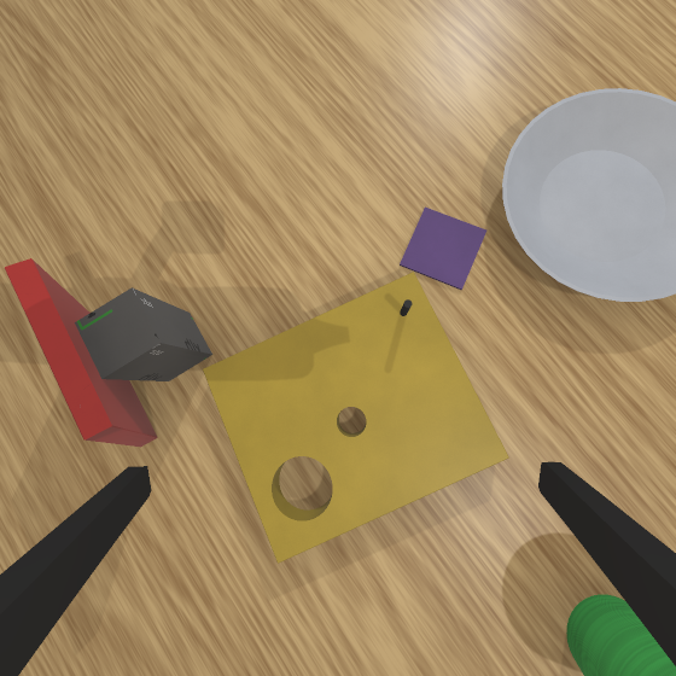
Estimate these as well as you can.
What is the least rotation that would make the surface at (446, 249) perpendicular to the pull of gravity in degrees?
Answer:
0
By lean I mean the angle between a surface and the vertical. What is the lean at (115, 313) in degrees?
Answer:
90
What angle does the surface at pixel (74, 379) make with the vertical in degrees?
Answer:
70
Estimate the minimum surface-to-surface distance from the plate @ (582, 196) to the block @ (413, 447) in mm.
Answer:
76
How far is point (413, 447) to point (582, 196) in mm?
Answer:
234
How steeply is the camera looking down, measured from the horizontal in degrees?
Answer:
81
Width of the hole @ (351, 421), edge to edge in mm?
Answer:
21
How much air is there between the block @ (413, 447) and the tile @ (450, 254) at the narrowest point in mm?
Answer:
8
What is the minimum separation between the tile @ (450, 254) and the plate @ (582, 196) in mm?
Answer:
21
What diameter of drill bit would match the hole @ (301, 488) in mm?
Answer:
43
